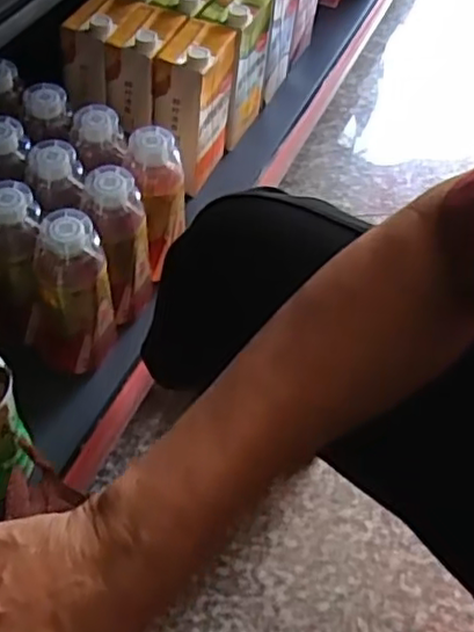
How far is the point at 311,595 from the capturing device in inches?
31.31

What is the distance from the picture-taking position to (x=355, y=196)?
3.723 ft

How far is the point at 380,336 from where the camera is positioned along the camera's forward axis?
0.345m

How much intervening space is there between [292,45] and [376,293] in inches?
31.50

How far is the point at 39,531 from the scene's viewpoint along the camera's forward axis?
346 mm

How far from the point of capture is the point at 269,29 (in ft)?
2.915

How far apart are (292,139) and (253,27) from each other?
21.5 centimetres

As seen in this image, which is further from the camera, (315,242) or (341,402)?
(315,242)

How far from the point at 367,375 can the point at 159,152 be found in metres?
0.396

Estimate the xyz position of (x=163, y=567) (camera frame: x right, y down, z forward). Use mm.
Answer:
(-32, 106, 329)

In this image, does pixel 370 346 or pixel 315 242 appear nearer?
pixel 370 346

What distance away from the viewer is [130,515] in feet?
1.097

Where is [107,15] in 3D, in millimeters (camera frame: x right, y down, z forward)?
(-157, -362, 789)

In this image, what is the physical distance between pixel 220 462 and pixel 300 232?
16.8 centimetres

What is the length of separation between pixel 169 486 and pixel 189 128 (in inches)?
22.13

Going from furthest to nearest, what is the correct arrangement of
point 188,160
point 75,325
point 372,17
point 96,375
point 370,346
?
1. point 372,17
2. point 188,160
3. point 96,375
4. point 75,325
5. point 370,346

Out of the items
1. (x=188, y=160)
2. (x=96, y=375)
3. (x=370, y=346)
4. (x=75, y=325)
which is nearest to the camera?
(x=370, y=346)

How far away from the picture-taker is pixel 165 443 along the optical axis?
1.162 feet

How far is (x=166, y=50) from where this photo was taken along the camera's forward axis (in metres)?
0.752

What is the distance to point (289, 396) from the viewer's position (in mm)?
353

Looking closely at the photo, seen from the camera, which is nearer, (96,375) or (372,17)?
(96,375)

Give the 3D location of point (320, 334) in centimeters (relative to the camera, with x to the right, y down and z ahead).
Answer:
(4.0, 0.7, 34.8)

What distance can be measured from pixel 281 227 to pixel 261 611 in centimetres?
47.6
